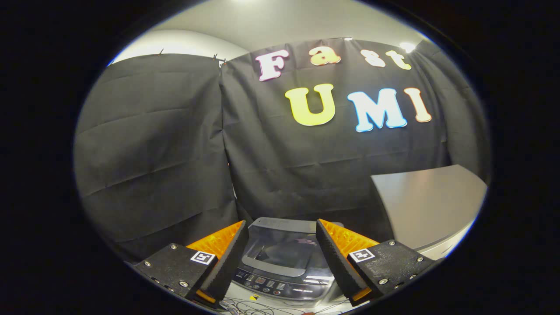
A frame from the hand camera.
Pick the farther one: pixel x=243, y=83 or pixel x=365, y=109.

Pixel x=243, y=83.

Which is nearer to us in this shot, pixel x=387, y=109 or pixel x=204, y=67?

Pixel x=387, y=109.

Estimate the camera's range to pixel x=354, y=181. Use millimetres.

685 millimetres.

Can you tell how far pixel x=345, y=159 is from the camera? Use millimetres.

691 millimetres.

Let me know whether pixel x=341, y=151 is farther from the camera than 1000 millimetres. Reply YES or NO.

NO.

